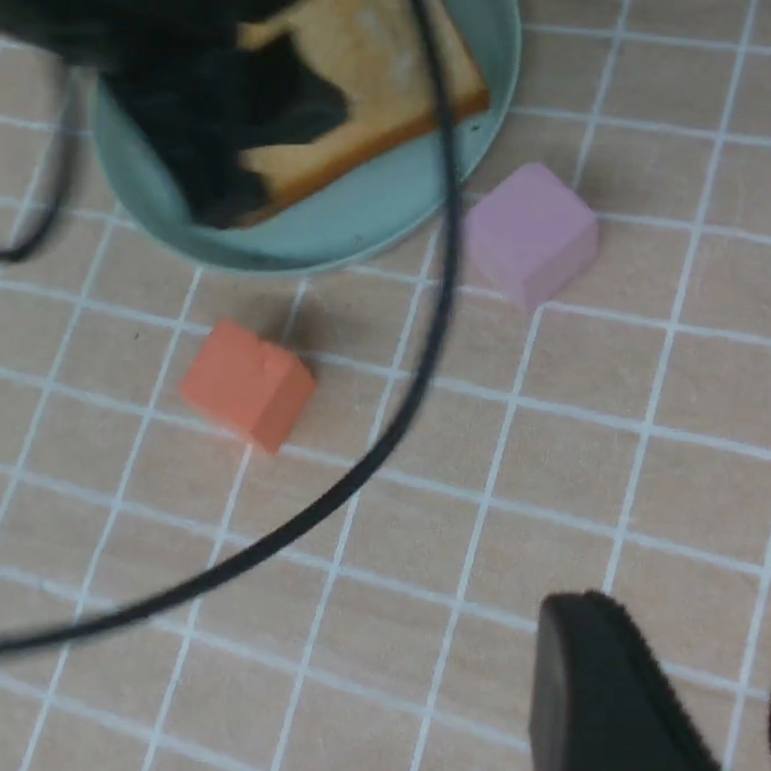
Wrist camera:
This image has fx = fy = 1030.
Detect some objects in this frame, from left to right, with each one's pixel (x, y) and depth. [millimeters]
- orange block: [249, 385]; 392 mm
- purple block: [532, 233]; 375 mm

